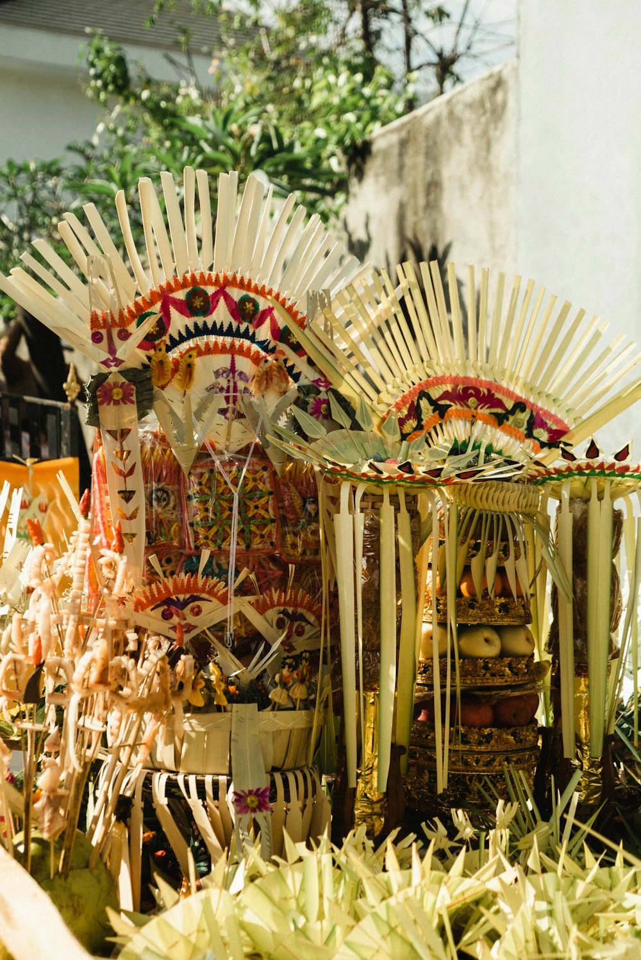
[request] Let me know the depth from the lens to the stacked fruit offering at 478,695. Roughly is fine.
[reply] 2.1m
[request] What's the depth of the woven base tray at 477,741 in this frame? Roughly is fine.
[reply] 2.0m
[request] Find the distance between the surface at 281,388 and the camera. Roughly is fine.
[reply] 2.1m
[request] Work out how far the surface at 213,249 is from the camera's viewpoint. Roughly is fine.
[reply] 2.1m
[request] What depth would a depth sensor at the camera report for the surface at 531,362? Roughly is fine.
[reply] 2.1m
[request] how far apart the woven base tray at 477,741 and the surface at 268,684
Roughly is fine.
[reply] 0.3m
